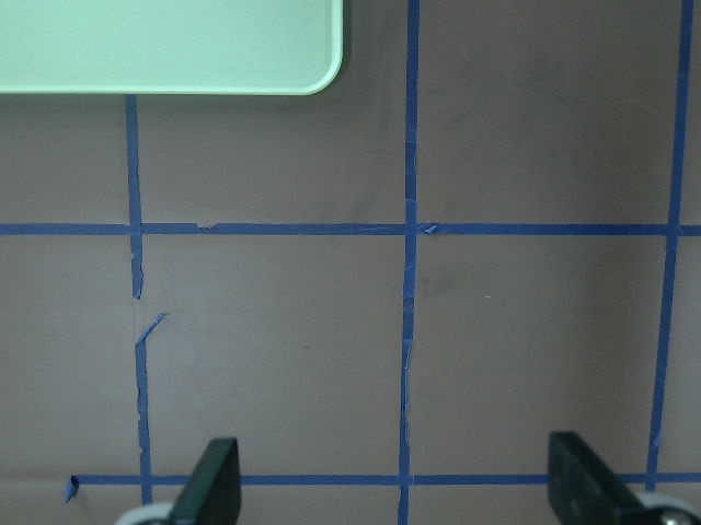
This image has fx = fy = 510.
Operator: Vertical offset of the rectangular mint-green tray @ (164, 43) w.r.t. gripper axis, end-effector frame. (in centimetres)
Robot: 21.4 up
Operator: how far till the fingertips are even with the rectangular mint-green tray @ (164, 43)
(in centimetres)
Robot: 28.4
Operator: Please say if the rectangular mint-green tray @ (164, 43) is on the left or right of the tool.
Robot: left
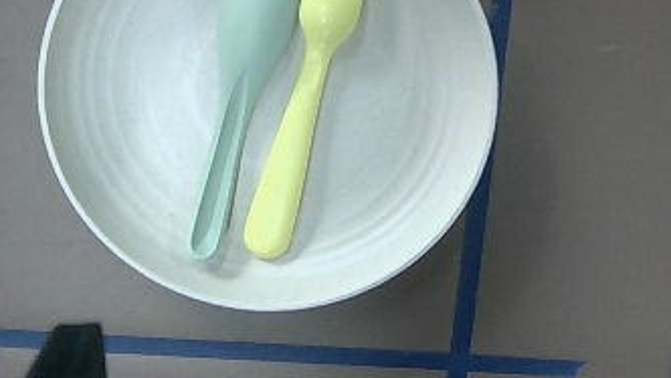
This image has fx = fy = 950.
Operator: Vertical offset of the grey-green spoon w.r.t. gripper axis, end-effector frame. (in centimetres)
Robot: 0.5 up
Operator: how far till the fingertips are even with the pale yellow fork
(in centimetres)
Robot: 26.4
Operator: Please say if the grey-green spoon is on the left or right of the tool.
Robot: left
